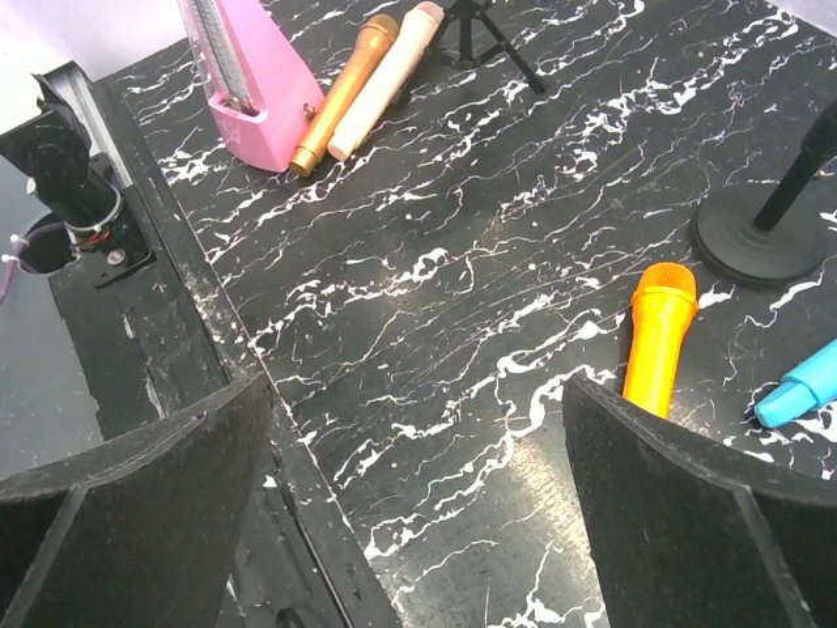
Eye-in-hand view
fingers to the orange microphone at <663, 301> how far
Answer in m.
I'd put it at 0.313 meters.
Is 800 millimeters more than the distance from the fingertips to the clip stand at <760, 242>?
Yes.
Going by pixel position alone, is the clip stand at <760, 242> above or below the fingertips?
The clip stand at <760, 242> appears above the fingertips in the photo.
